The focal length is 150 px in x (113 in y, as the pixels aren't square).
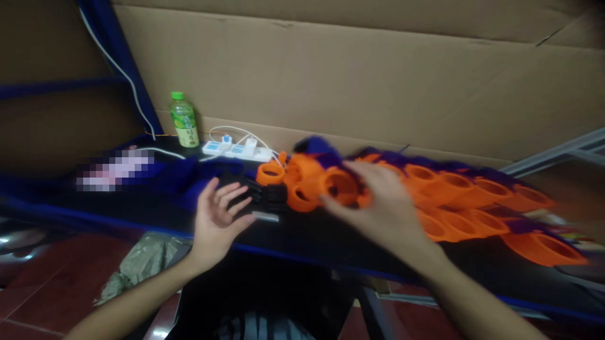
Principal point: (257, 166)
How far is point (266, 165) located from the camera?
421 millimetres

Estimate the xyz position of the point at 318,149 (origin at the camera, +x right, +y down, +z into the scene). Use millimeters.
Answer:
(97, -35, 239)

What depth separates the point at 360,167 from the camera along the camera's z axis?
0.21 metres

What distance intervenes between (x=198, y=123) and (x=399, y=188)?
20.48 inches

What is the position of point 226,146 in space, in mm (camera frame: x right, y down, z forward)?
(-96, -85, 489)

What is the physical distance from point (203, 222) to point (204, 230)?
1.3 cm

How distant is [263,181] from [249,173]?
62 mm

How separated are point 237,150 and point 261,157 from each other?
83mm

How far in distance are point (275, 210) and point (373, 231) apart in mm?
199

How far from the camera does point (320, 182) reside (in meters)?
0.23

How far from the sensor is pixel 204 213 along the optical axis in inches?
8.88

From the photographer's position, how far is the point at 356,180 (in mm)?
224

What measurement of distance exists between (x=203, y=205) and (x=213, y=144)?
32.3 cm

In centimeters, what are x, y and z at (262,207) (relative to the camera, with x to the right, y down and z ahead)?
(1.4, 12.5, 35.2)

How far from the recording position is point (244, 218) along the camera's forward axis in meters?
0.20

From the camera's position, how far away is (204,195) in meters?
0.24

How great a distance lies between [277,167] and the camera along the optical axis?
41.7cm

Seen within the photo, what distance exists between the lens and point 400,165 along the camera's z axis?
43.2 cm
